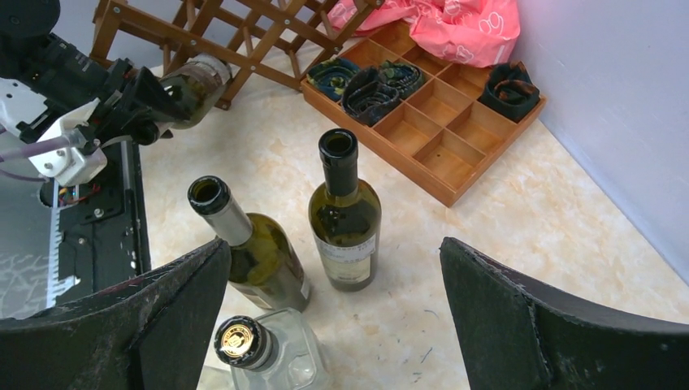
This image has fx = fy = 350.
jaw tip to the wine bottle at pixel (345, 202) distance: 17.0 cm.
